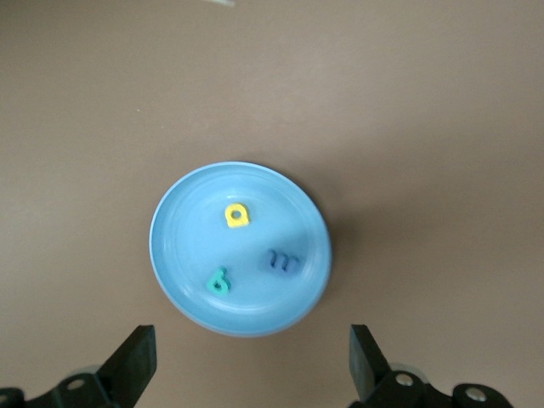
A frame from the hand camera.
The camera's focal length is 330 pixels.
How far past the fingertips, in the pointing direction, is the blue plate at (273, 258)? 203 millimeters
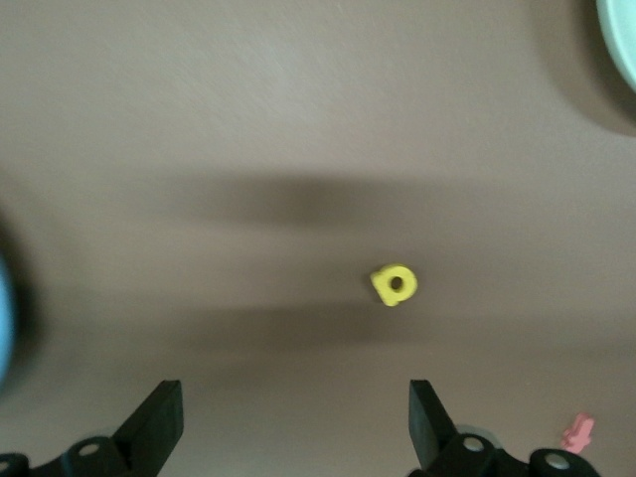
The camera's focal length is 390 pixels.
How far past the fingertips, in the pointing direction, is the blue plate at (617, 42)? 61 millimeters
